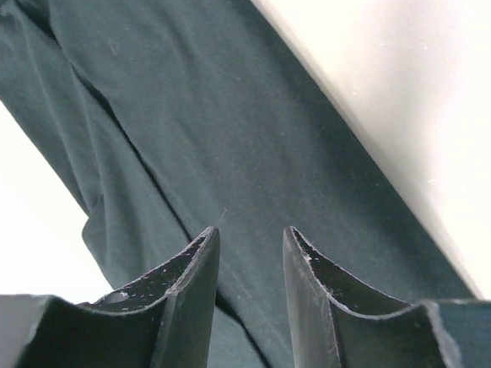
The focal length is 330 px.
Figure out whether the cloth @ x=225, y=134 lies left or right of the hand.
To reach the cloth @ x=225, y=134, the hand has to go left.
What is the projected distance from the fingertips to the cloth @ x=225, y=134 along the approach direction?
The gripper's remaining advance to be level with the cloth @ x=225, y=134 is 7.3 cm.
